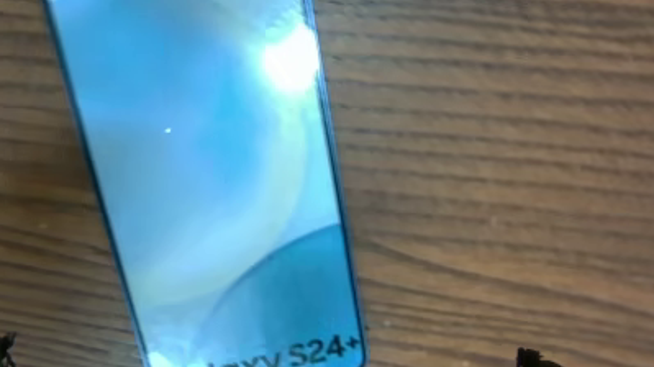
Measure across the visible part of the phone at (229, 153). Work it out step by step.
True span ≈ 7.4 cm
Endpoints: (95, 180), (330, 133)
Span in pixels = √((330 - 95)² + (180 - 133)²) = 240 px
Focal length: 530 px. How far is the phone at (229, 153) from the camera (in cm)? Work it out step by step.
Depth = focal length × true span / span in pixels = 530 × 7.4 / 240 = 16.3 cm
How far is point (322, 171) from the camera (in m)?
0.169
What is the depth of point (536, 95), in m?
0.180
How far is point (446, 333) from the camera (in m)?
0.197
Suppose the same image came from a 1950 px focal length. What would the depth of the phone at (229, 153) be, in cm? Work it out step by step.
Depth = focal length × true span / span in pixels = 1950 × 7.4 / 240 = 60.1 cm
